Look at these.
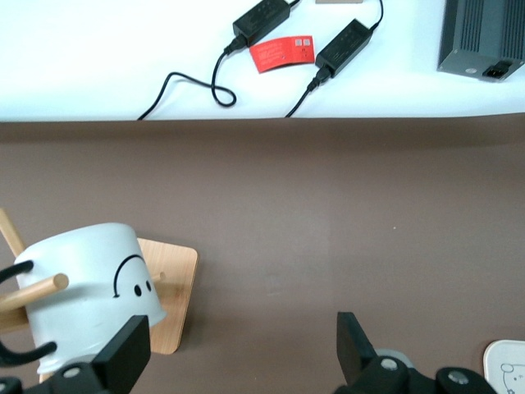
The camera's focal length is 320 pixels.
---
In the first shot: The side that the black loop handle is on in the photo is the left.
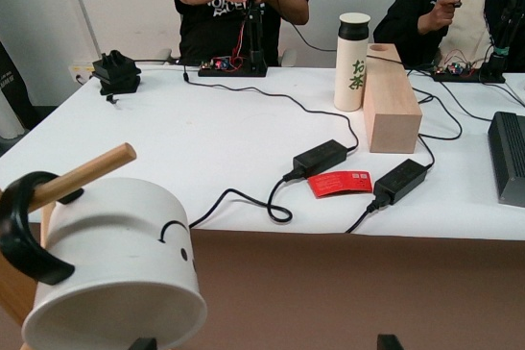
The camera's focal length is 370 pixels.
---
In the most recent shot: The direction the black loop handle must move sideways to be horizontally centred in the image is right.
